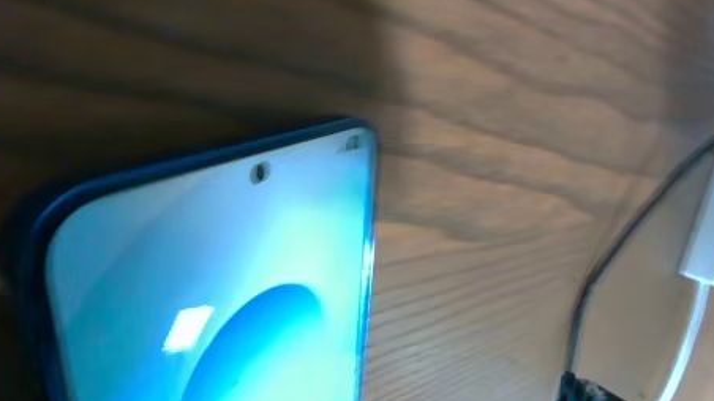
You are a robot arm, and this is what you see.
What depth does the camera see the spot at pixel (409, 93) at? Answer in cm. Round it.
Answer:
Its depth is about 13 cm.
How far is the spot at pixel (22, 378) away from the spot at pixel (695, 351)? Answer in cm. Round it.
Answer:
I get 67 cm.
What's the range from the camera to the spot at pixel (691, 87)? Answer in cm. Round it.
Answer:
About 29 cm from the camera.
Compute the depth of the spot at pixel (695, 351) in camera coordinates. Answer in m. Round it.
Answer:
Roughly 0.57 m from the viewpoint.
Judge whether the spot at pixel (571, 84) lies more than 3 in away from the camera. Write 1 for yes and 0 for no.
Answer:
1
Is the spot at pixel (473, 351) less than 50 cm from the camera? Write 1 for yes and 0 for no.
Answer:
1
